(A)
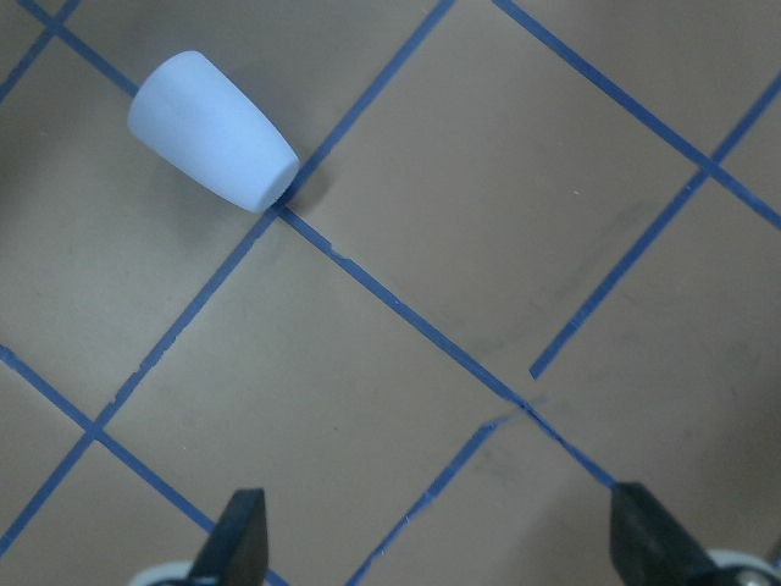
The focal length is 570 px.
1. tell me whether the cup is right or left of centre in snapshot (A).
left
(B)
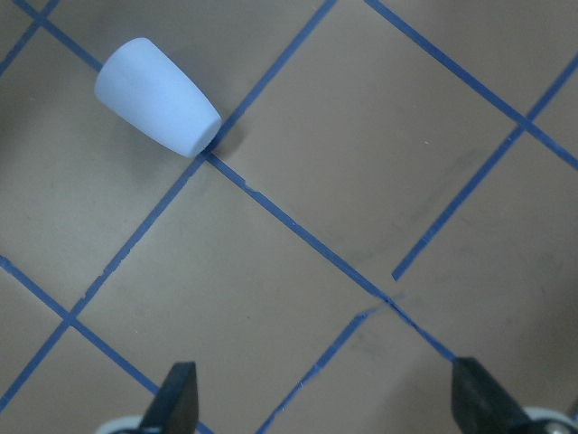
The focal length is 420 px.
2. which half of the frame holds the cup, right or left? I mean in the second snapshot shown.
left
